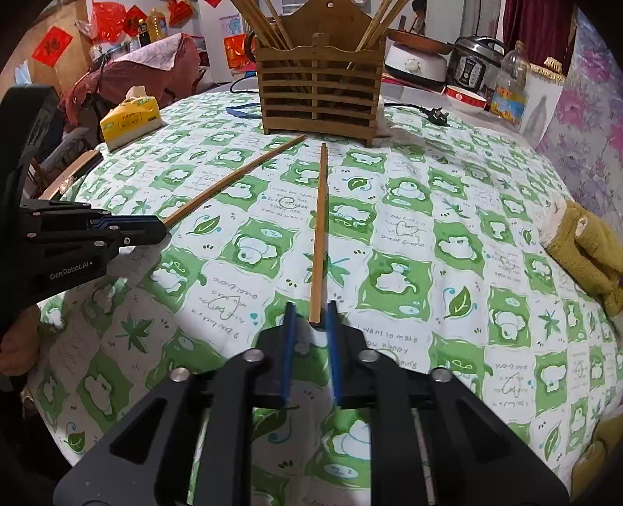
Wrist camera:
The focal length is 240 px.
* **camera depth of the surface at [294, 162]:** 23 cm
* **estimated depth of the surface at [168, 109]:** 45 cm
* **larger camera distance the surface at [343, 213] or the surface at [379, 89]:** the surface at [379, 89]
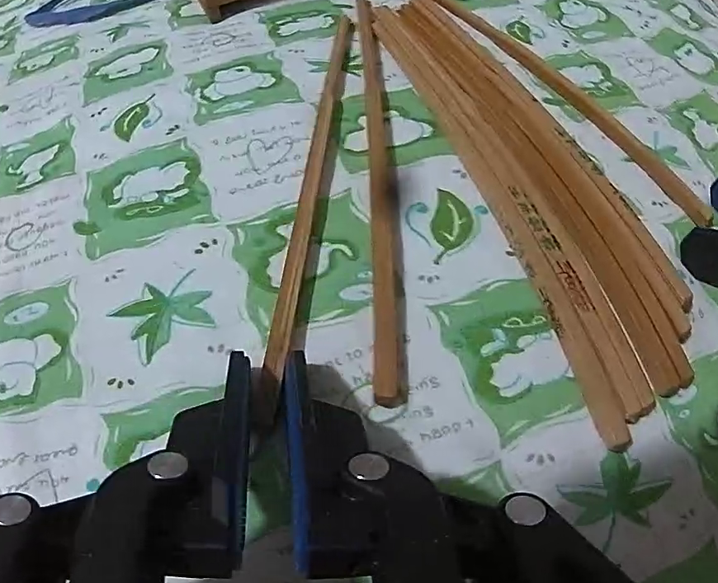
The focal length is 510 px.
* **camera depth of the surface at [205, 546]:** 6 cm
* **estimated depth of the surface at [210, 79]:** 20 cm
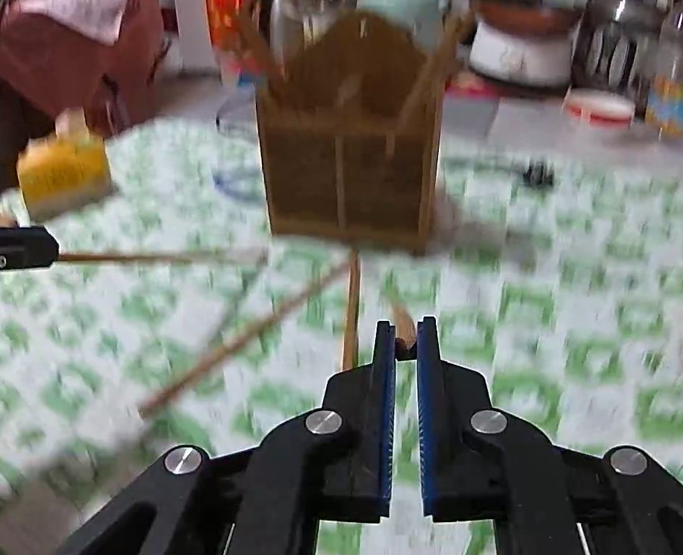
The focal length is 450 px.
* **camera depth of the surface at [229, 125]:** 68 cm
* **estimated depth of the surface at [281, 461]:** 7 cm
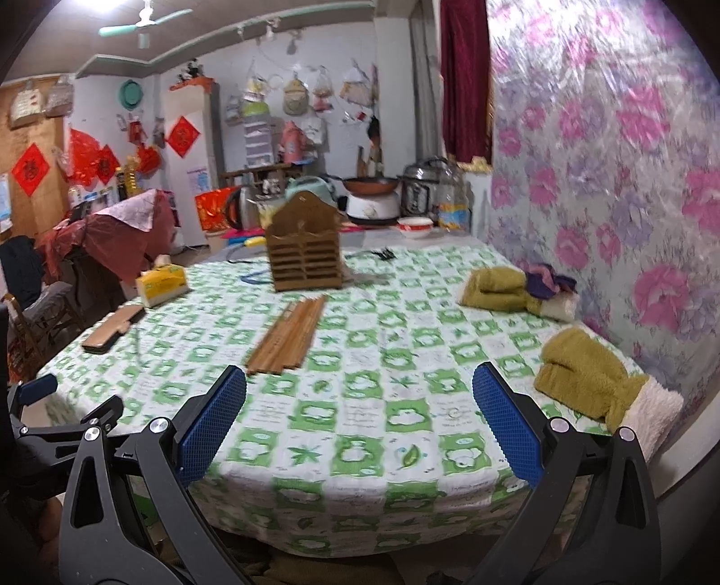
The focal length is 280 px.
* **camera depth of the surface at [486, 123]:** 70 cm
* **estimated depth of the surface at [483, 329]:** 38 cm
